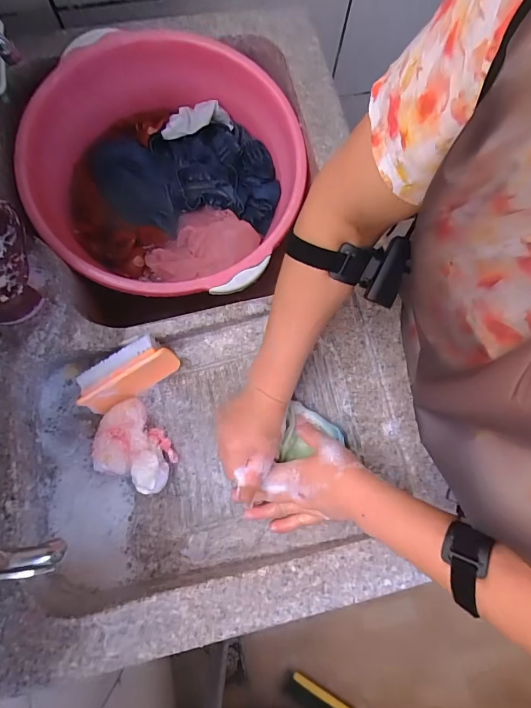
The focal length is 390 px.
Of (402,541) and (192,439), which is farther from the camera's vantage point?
(192,439)

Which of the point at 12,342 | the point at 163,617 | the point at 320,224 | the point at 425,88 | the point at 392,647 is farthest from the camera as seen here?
the point at 392,647

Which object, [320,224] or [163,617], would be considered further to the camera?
[163,617]

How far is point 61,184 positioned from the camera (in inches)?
24.82

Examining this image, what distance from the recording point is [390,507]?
39.6 cm

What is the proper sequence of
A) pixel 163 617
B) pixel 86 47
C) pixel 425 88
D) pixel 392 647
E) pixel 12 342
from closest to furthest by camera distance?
pixel 425 88
pixel 163 617
pixel 12 342
pixel 86 47
pixel 392 647

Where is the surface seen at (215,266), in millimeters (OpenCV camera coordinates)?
(-79, -137, 605)

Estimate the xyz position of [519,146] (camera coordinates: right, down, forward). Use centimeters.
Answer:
(12.4, -10.2, 19.1)

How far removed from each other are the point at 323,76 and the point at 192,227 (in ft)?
1.097

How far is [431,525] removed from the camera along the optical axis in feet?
1.214

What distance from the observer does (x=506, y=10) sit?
179 mm

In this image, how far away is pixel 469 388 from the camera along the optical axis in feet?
0.762

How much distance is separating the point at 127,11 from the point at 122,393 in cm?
84.6

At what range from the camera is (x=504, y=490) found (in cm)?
26.1

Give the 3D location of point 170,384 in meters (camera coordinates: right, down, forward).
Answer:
(-0.136, 0.043, 0.564)

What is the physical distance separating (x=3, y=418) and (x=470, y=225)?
1.704 feet

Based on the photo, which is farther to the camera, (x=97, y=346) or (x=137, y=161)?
(x=137, y=161)

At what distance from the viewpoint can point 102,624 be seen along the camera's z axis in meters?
0.428

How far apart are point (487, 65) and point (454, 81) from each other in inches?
0.75

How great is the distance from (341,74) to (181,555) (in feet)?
3.945

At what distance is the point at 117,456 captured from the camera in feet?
1.692

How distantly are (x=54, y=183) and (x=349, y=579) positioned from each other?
70.6cm

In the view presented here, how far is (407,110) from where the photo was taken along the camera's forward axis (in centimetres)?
24.9
